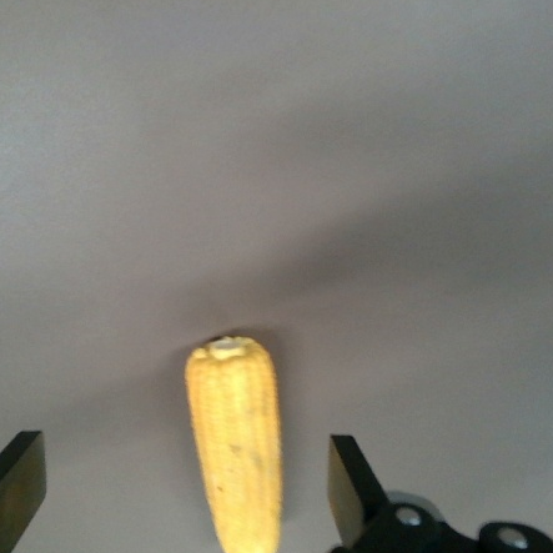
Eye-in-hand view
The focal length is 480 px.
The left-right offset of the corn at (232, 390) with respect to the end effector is 17mm to the right.
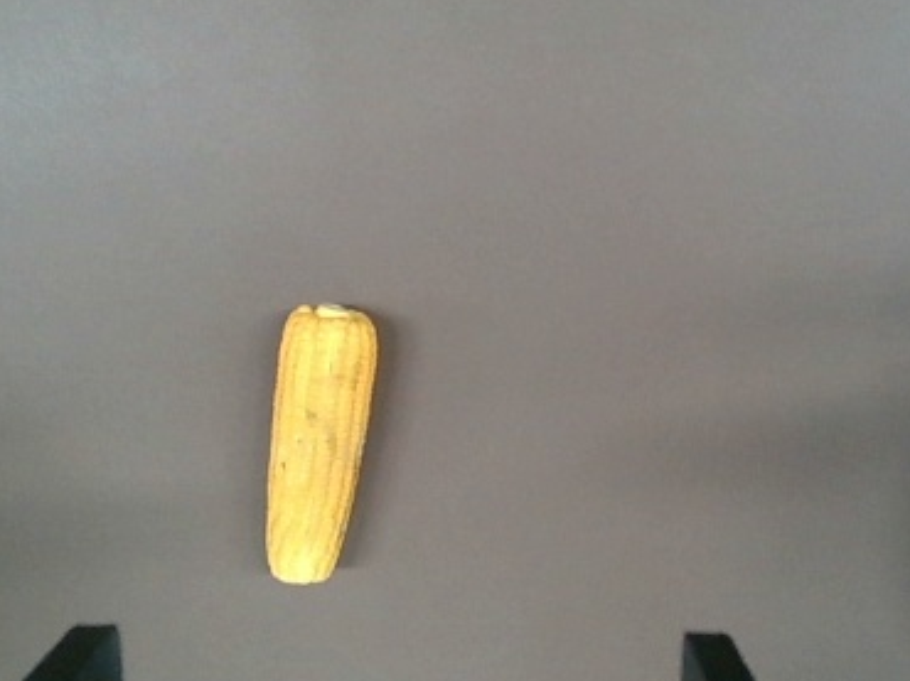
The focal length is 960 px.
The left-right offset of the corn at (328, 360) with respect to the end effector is 60mm to the left.
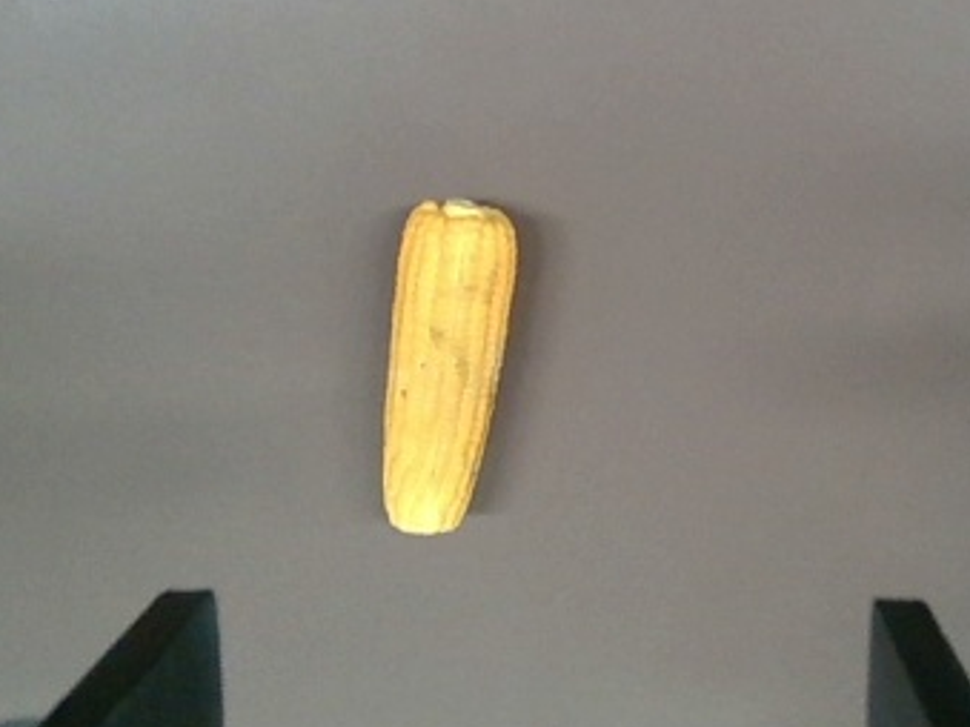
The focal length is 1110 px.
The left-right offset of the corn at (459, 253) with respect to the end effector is 58mm to the left.
